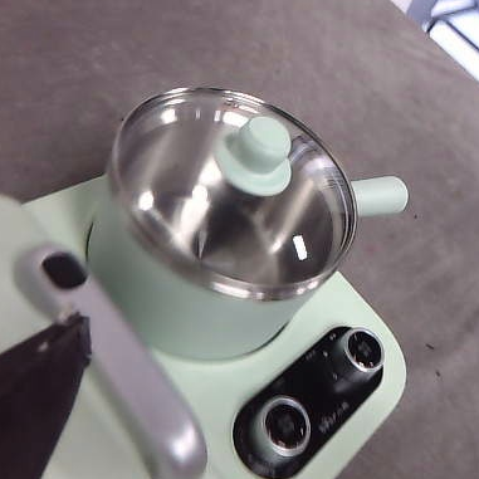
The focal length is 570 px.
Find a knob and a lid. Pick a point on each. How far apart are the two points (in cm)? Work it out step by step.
Knob: pixel (280, 429), depth ≈ 33.9 cm
Lid: pixel (233, 194), depth ≈ 33.4 cm
Offset in the image plane ≈ 14.2 cm
Depth offset = 33.9 − 33.4 = 0.5 cm
Total distance = √(offset in the image plane² + depth offset²) = √(14.2² + 0.5²) = 14.2 cm
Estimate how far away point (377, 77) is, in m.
0.796
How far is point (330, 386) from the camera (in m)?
0.386
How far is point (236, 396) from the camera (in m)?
0.358
